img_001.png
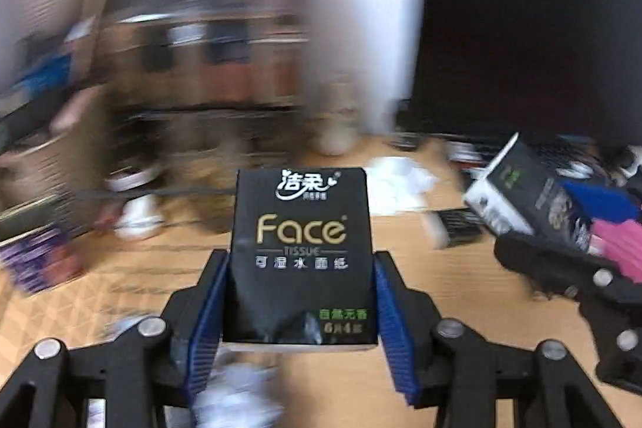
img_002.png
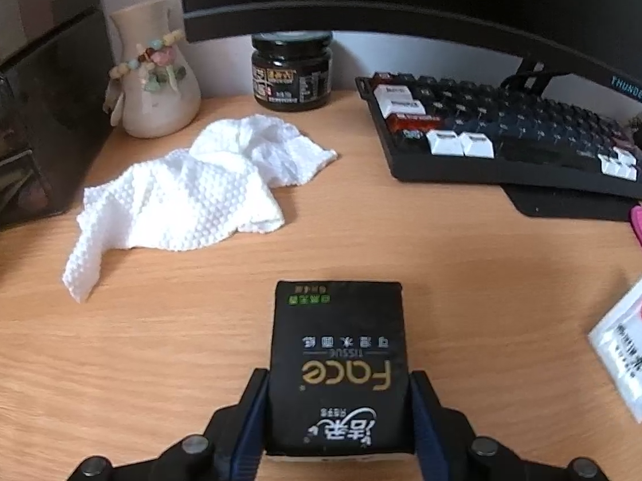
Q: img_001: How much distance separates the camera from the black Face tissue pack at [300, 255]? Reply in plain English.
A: Measured from the camera, the black Face tissue pack at [300, 255] is 108 millimetres away.
